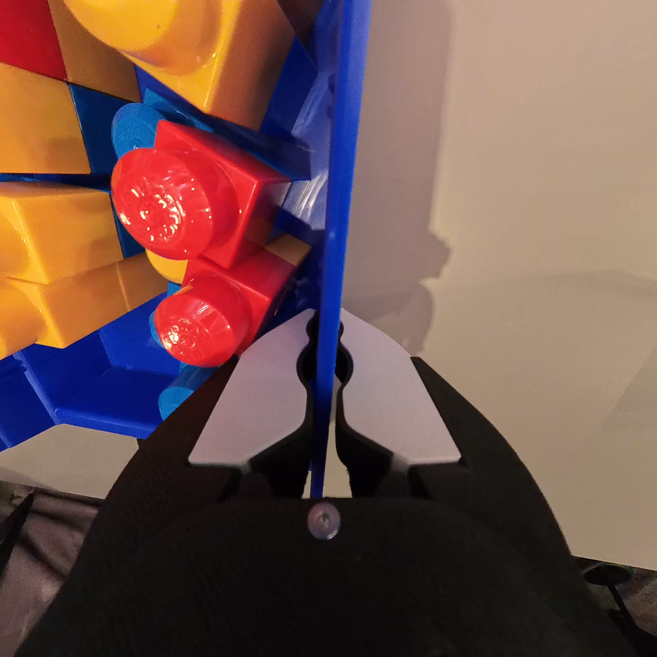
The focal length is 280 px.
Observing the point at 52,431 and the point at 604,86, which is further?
the point at 52,431

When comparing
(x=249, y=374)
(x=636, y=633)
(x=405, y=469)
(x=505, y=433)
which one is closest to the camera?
(x=405, y=469)

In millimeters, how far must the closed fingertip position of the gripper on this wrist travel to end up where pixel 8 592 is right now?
552

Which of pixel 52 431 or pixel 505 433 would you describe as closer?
pixel 505 433

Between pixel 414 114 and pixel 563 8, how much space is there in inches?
2.35

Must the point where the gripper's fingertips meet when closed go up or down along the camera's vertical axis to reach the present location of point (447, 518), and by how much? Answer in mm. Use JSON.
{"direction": "down", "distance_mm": 41}

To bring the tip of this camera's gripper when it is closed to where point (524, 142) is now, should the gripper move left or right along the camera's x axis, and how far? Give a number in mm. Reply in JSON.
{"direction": "right", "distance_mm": 92}

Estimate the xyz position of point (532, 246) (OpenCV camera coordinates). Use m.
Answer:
(0.109, -0.044, 0.147)

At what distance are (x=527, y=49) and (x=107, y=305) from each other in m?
0.223

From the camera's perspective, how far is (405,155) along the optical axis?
0.136 meters

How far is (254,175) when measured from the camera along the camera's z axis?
78 millimetres

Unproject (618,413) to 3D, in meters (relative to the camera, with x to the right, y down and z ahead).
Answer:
(0.199, 0.058, 0.189)

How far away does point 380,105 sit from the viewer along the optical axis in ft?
0.420

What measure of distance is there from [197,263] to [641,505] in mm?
389

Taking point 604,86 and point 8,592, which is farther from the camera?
point 8,592

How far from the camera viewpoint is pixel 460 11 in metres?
0.110

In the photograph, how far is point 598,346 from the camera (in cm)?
16.8

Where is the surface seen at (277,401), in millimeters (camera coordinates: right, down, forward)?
(-15, 21, 79)

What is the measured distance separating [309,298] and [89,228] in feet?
0.354

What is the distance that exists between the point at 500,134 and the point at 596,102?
0.120ft

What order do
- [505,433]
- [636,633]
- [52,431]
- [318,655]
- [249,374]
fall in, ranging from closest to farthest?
[318,655], [249,374], [505,433], [52,431], [636,633]

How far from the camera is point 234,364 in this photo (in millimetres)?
93

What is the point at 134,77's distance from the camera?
132mm

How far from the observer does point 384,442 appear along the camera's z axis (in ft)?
0.223

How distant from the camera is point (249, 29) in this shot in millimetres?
71

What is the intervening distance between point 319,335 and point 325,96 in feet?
0.364

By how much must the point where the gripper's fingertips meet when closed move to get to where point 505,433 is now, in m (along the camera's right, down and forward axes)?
(0.138, 0.087, 0.067)
